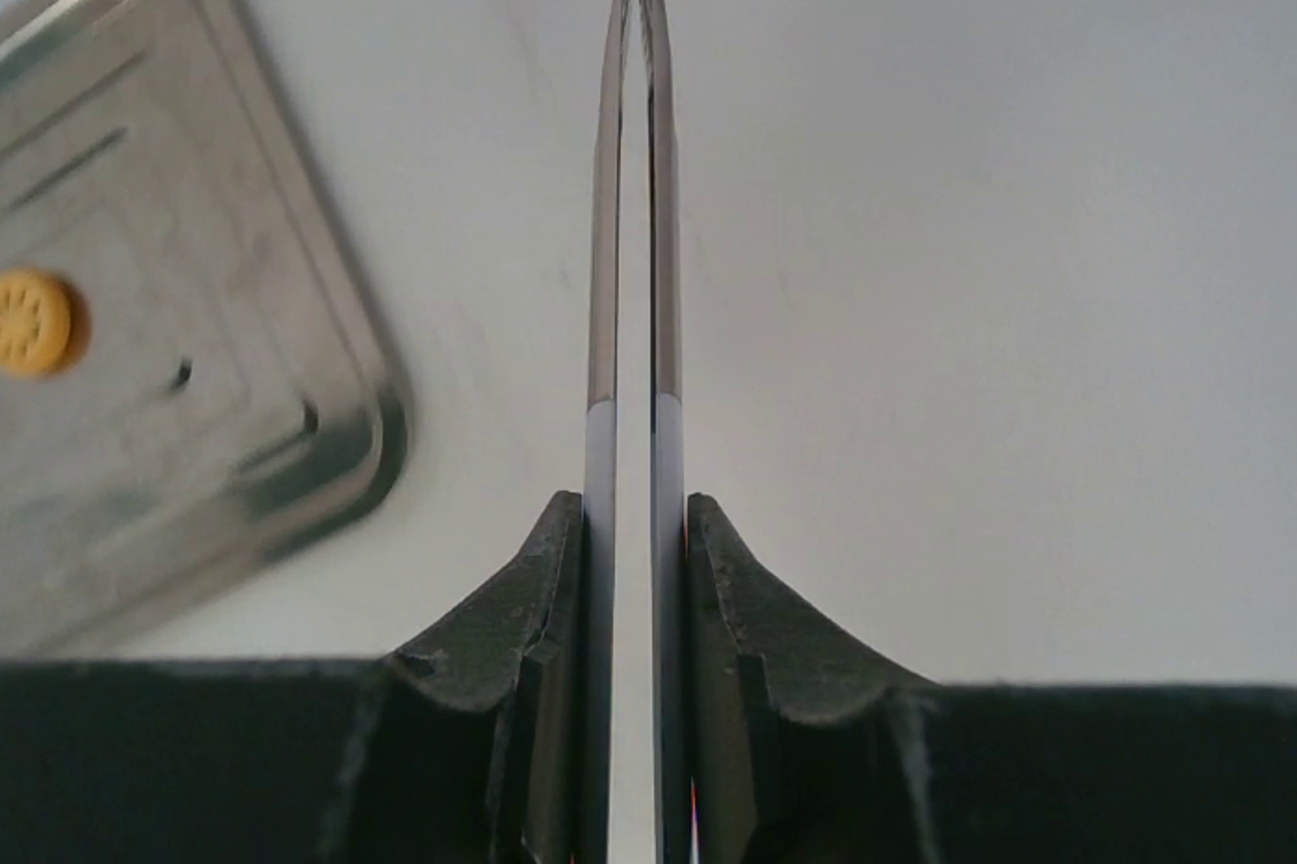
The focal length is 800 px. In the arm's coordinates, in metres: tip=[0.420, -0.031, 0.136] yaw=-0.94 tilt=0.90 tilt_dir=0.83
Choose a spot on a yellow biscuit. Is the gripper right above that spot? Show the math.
Yellow biscuit: pixel (28, 324)
Spot straight below the gripper: (733, 462)
Error right in the image ≈ -0.294 m
Error up in the image ≈ 0.052 m
Image right, in the arm's axes = (cos(yaw), sin(yaw)) = (cos(-0.94), sin(-0.94)) = (0.590, -0.808)
Image up, in the arm's axes = (-sin(yaw), cos(yaw)) = (0.808, 0.590)
Move = error right × image right + error up × image up = -0.294 × (0.590, -0.808) + 0.052 × (0.808, 0.590) = (-0.131, 0.268) m
Goal = tip + move = (0.420, -0.031) + (-0.131, 0.268) = (0.289, 0.237) m
Distance to move = √((-0.131)² + 0.268²) = 0.298 m
Lined up (within 0.02 m)? 0.298 ≥ 0.02, so no
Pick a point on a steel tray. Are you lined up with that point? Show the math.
Steel tray: pixel (301, 476)
Spot straight below the gripper: (733, 462)
Error right in the image ≈ -0.168 m
Error up in the image ≈ -0.009 m
Image right, in the arm's axes = (cos(yaw), sin(yaw)) = (cos(-0.94), sin(-0.94)) = (0.590, -0.808)
Image up, in the arm's axes = (-sin(yaw), cos(yaw)) = (0.808, 0.590)
Move = error right × image right + error up × image up = -0.168 × (0.590, -0.808) + (-0.009) × (0.808, 0.590) = (-0.106, 0.130) m
Goal = tip + move = (0.420, -0.031) + (-0.106, 0.130) = (0.314, 0.099) m
Distance to move = √((-0.106)² + 0.130²) = 0.168 m
Lined up (within 0.02 m)? 0.168 ≥ 0.02, so no
